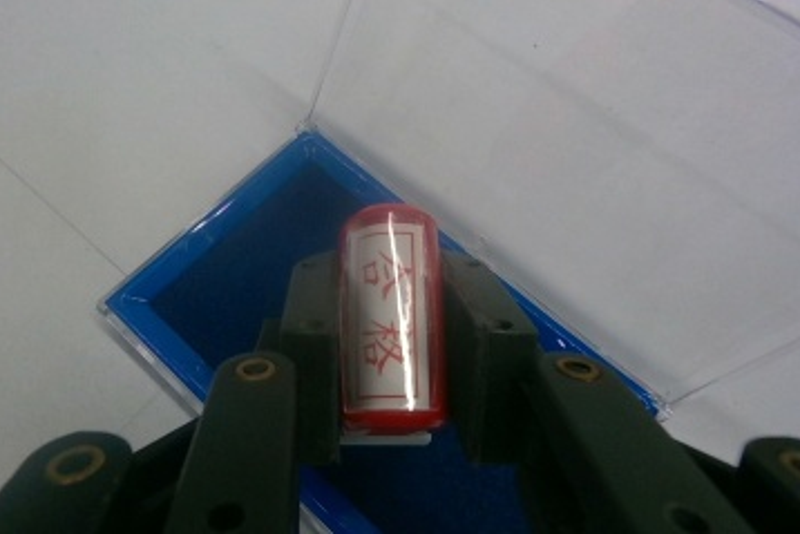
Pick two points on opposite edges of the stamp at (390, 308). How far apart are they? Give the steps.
Real size ≈ 4.4 cm
Endpoints: (387, 204), (394, 432)
Apparent size = sqrt((394 - 387)^2 + (432 - 204)^2) = 228 px
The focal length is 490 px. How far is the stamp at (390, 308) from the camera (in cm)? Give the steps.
Distance from the camera = focal length * real size / apparent size = 490 * 4.4 / 228 = 9.5 cm
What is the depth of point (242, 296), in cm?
13.7
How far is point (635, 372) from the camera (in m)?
0.154
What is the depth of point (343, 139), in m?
0.178
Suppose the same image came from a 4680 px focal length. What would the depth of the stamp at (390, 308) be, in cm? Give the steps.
Distance from the camera = focal length * real size / apparent size = 4680 * 4.4 / 228 = 90.3 cm
